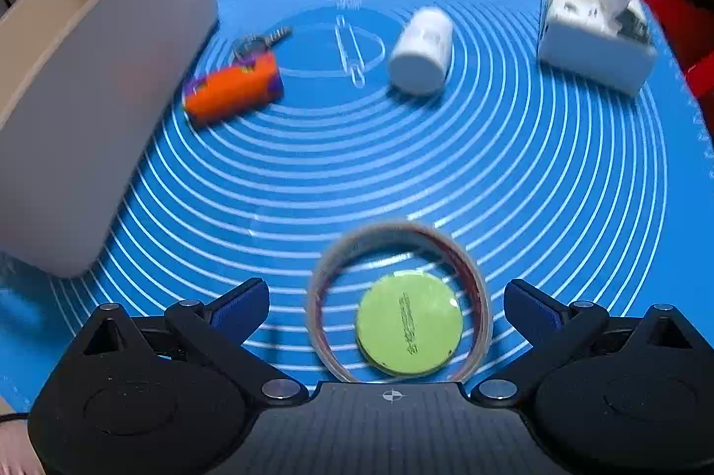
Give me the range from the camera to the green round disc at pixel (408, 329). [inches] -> 6.1
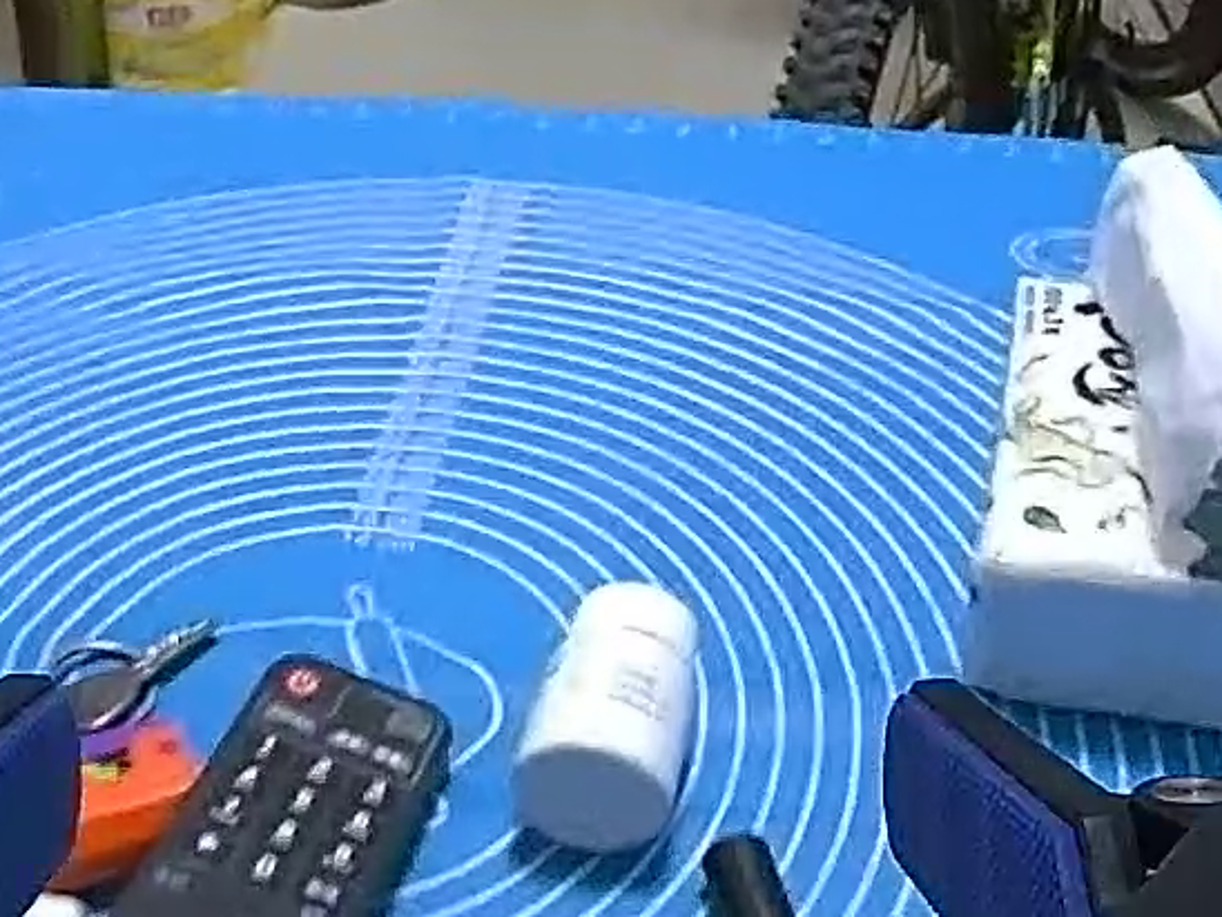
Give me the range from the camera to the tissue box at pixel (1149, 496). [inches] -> 15.4
